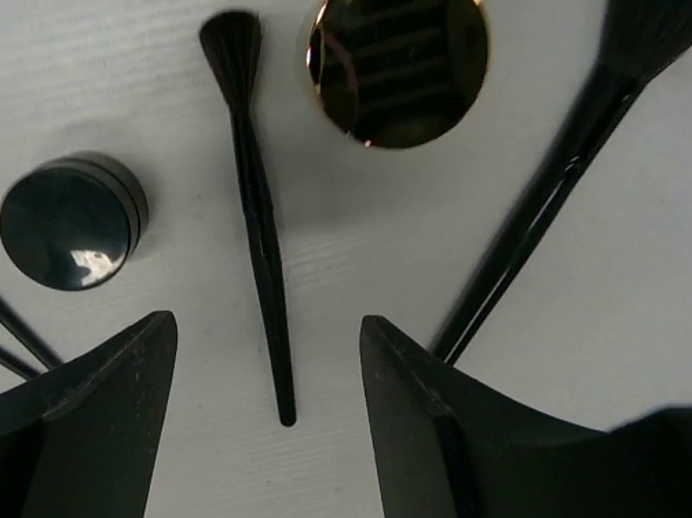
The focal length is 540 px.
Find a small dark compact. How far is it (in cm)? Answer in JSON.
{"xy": [74, 219], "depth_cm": 18.9}
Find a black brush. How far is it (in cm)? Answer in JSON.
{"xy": [665, 0], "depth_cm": 19.9}
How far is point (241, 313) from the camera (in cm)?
24.0
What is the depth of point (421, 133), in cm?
17.7
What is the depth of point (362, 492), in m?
0.280
